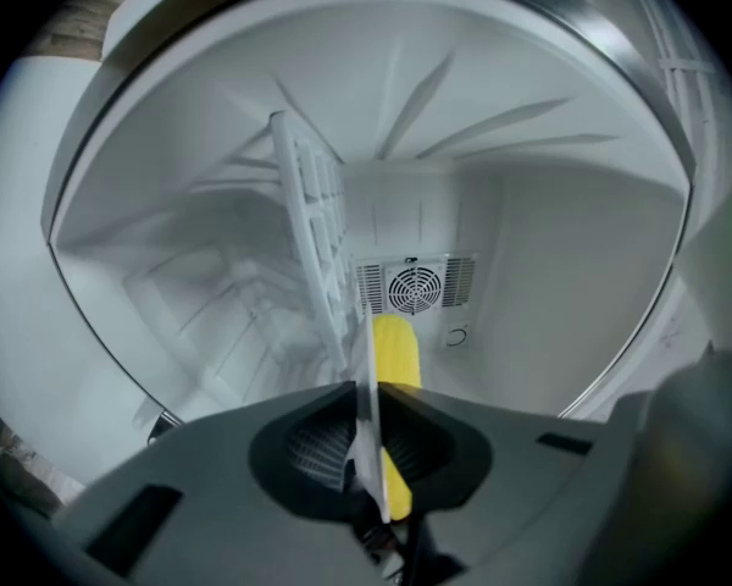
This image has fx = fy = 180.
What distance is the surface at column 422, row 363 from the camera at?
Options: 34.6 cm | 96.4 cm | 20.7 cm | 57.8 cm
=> 34.6 cm
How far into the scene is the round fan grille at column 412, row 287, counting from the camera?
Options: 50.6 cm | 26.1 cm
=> 26.1 cm
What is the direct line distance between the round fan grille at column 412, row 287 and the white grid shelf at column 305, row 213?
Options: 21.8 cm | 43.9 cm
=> 21.8 cm
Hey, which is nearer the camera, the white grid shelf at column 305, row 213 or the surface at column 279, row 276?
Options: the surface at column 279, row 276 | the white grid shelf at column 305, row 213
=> the white grid shelf at column 305, row 213
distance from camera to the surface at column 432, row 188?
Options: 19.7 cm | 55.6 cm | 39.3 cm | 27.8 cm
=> 19.7 cm
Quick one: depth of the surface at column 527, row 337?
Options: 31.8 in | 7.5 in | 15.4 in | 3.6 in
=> 7.5 in
